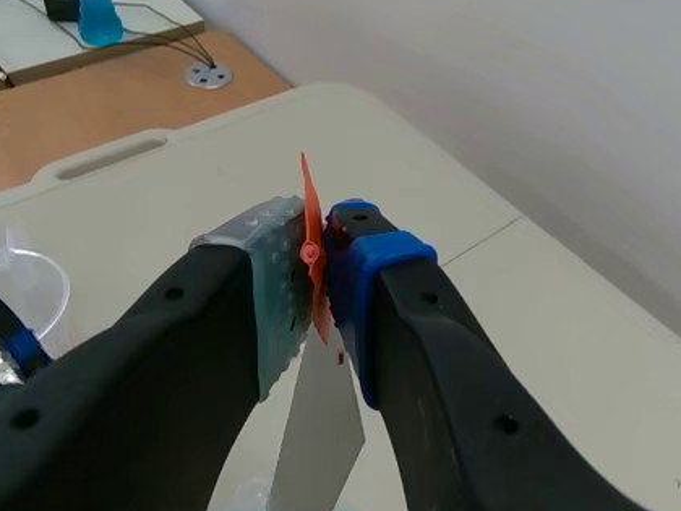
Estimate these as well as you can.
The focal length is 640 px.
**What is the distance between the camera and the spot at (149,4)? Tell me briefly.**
About 113.9 centimeters from the camera.

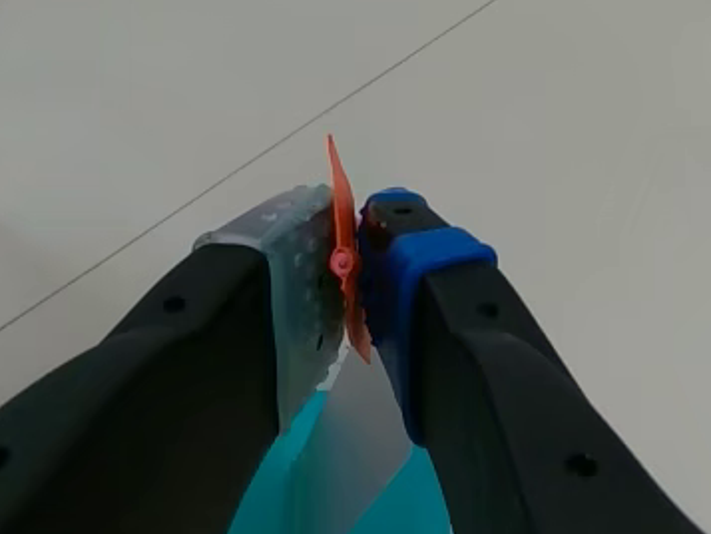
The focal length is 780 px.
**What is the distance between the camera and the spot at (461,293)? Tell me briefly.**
About 9.5 centimeters from the camera.

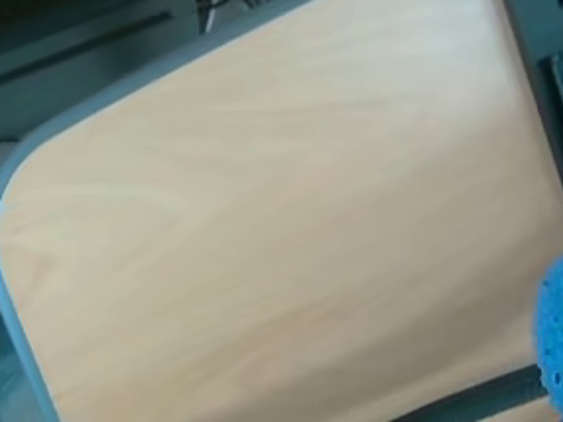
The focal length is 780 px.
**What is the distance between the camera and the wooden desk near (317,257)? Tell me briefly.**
About 33.9 centimeters from the camera.

